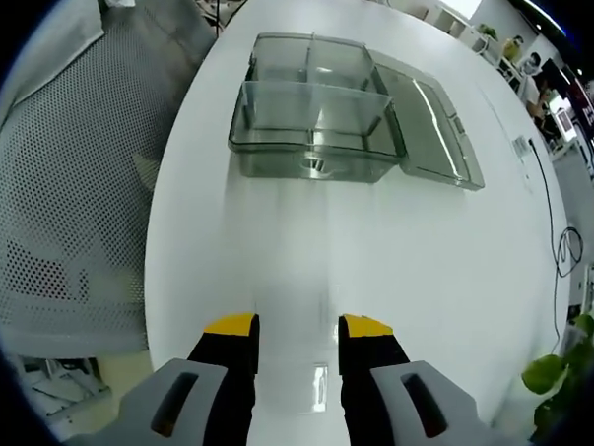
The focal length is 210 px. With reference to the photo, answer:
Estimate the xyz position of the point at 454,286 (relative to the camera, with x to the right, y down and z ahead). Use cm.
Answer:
(15.0, 6.0, 15.0)

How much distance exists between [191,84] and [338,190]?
0.700ft

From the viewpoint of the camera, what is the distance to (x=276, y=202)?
156mm

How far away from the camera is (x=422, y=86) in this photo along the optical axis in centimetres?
18.4

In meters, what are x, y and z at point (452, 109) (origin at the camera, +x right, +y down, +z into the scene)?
(0.190, -0.139, 0.172)

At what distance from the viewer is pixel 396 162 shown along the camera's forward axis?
0.123m

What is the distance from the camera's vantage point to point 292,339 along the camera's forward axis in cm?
13.2

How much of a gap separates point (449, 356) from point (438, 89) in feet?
1.034

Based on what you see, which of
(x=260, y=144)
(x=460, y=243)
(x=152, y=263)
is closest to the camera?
(x=260, y=144)

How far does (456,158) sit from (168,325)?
0.302 m

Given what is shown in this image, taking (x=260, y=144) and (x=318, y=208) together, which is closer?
(x=260, y=144)

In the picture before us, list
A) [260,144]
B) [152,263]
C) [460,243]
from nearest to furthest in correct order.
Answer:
[260,144] → [152,263] → [460,243]

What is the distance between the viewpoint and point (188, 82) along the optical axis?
20.5 cm

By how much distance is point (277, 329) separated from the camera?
0.133 m

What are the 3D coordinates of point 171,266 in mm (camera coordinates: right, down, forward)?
(-96, 33, 136)

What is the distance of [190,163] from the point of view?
0.158m

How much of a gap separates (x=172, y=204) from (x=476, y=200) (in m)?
0.315

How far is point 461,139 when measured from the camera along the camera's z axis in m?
0.165

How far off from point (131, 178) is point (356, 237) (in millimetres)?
201

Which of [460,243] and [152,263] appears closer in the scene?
[152,263]

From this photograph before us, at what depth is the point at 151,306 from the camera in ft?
0.412

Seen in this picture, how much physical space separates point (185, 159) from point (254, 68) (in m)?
0.099
